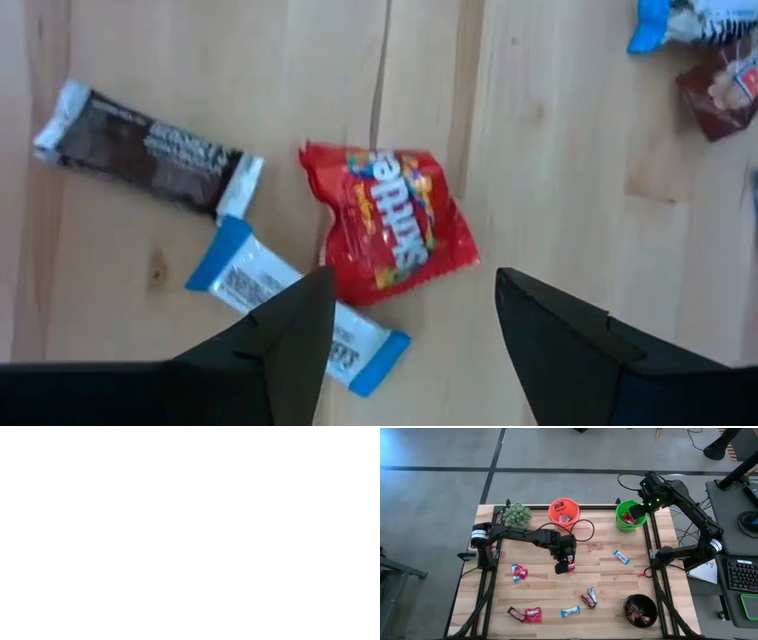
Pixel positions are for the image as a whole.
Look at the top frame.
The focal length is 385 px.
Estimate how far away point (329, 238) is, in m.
0.15
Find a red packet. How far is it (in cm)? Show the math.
Location: (390, 224)
Opposite edges: (328, 227), (445, 182)
Span in pixels = √((445 - 328)² + (227 - 182)²) = 125 px
Actual span ≈ 5.0 cm
Depth = focal length · actual span / span in pixels = 385 · 5.0 / 125 = 15.4 cm
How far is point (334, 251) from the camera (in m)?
0.15
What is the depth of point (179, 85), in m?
0.15
